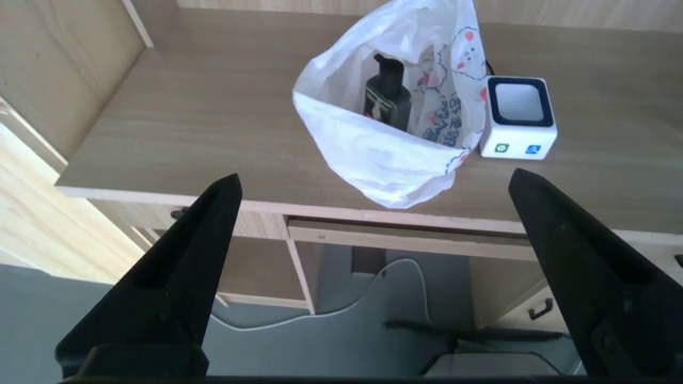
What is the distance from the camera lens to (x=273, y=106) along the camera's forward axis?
0.592 m

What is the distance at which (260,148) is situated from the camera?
53.9 centimetres

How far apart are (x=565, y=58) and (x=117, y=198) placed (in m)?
0.806

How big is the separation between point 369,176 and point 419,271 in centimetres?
80.4

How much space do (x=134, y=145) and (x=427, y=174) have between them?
43.5cm

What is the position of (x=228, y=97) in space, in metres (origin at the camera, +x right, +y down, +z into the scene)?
(-0.184, -0.175, 0.604)

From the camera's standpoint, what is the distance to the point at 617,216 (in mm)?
475

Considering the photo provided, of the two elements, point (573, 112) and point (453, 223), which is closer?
point (453, 223)

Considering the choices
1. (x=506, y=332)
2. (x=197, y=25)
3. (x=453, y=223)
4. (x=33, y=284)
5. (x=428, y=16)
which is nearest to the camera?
(x=453, y=223)

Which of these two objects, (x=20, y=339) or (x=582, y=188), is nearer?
(x=582, y=188)

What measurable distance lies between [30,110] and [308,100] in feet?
1.293

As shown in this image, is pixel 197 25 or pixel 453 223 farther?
pixel 197 25

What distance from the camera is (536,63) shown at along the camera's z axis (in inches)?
25.74

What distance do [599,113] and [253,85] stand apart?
1.915 ft

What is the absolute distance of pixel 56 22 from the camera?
509mm

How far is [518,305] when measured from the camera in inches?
31.68

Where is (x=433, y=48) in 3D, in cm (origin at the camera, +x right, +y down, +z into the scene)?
(16.4, -25.9, 60.1)

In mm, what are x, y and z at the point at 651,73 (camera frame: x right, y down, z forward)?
(572, -234, 639)

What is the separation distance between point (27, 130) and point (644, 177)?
0.881 meters

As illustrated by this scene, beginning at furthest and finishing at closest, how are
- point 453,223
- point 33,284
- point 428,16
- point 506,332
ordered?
point 33,284 → point 506,332 → point 428,16 → point 453,223

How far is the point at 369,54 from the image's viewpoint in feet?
1.907

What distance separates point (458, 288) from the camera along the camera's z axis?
1137 mm

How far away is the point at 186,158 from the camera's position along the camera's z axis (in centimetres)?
52.8
